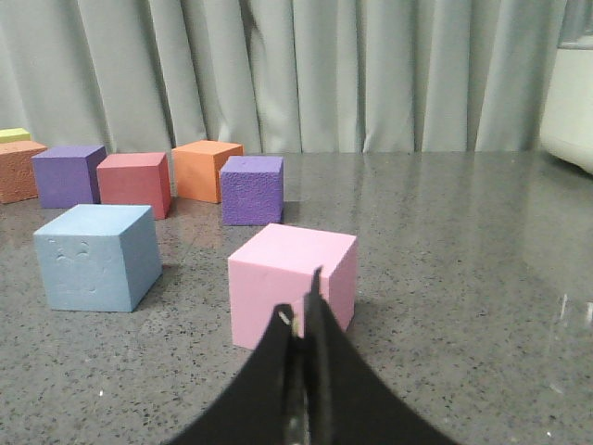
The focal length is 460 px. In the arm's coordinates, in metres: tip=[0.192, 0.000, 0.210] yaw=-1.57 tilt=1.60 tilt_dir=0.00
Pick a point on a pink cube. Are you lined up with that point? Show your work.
Pink cube: pixel (292, 283)
Going straight down, the gripper lands: below the picture
Error right in the picture ≈ -0.007 m
Error up in the picture ≈ 0.124 m
Picture right, in the arm's axes = (cos(yaw), sin(yaw)) = (cos(-1.57), sin(-1.57)) = (0.001, -1.000)
Picture up, in the arm's axes = (-sin(yaw), cos(yaw)) = (1.000, 0.001)
Move = error right × picture right + error up × picture up = -0.007 × (0.001, -1.000) + 0.124 × (1.000, 0.001) = (0.124, 0.007) m
New position = tip + move = (0.192, 0.000) + (0.124, 0.007) = (0.316, 0.007) m
Distance to move = √(0.124² + 0.007²) = 0.124 m
Lined up (within 0.02 m)? 0.124 ≥ 0.02, so no
